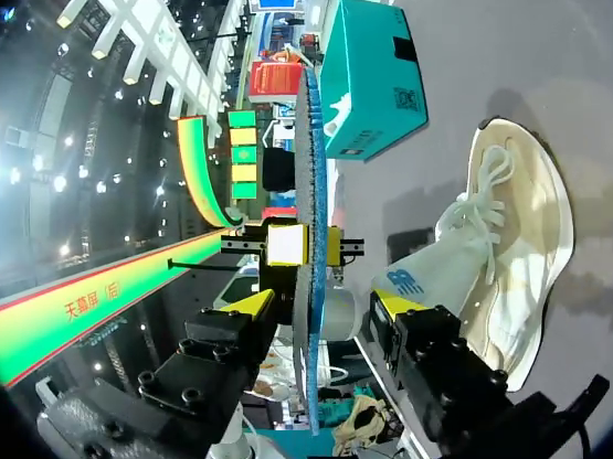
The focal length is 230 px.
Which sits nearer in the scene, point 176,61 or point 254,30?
point 176,61

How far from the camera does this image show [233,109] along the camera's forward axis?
22.918 feet

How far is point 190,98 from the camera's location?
6.145 m

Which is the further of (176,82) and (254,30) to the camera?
(254,30)

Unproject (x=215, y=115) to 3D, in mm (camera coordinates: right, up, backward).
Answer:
(-3307, 3971, -7200)

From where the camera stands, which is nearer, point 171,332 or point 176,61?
point 176,61

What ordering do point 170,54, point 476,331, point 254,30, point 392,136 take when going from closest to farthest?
1. point 476,331
2. point 392,136
3. point 170,54
4. point 254,30

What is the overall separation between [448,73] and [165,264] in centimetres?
751.5

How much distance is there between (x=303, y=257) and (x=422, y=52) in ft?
1.377

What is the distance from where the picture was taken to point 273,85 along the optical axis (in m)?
6.081

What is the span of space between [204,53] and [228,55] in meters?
1.042

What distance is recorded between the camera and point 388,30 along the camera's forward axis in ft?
0.994

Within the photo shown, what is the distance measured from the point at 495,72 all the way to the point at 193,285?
7.875 metres

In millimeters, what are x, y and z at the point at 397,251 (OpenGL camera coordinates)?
(195, -49, -481)

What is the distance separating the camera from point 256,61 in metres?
5.890

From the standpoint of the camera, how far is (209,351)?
0.229ft

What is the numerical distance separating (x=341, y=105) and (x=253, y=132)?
23.927ft

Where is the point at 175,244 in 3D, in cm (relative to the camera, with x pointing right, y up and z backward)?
(-435.3, -57.5, -690.1)

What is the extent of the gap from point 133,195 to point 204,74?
4758 millimetres

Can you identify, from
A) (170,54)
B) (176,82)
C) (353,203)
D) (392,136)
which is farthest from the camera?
(176,82)

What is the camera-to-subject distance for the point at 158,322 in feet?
18.590

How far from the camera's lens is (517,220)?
12.4cm

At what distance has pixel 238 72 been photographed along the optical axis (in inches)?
268.17
